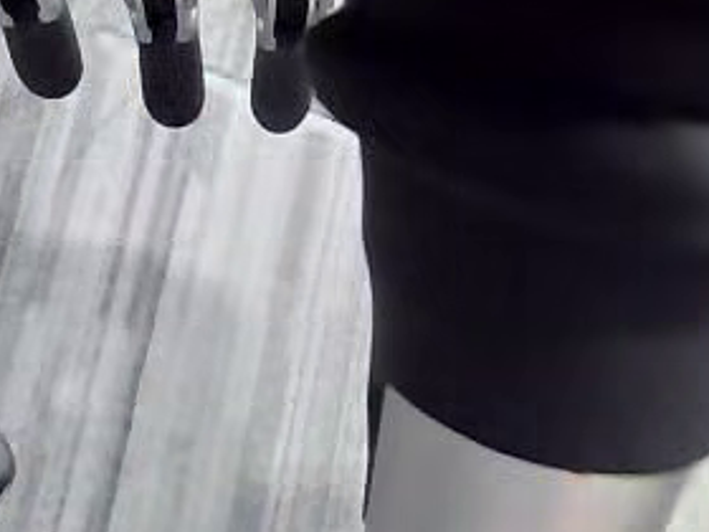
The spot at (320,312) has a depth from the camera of 67 centimeters.
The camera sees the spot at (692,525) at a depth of 84 centimeters.
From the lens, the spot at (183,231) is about 62 centimeters away.
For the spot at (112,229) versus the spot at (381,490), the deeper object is the spot at (112,229).
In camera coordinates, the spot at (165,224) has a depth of 62 centimeters.
